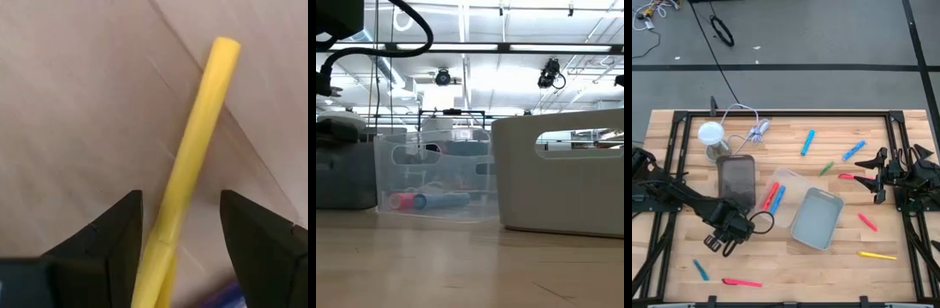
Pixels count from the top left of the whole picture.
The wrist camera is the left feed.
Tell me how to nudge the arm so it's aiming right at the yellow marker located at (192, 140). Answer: right 0.002 meters, up 0.027 meters
